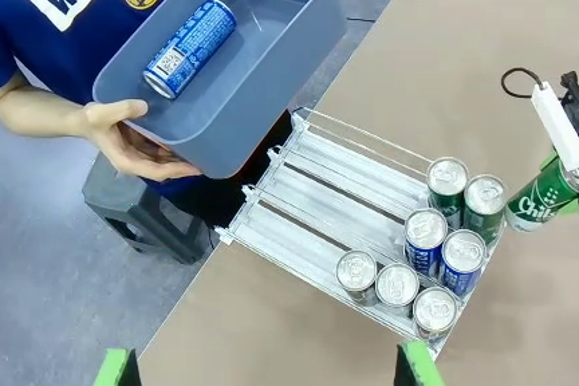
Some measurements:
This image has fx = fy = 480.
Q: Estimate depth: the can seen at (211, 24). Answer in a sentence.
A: The can seen at (211, 24) appears at a camera distance of 57.6 cm.
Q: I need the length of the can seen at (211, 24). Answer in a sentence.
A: Lengthwise, the can seen at (211, 24) comes in at around 14.0 cm.
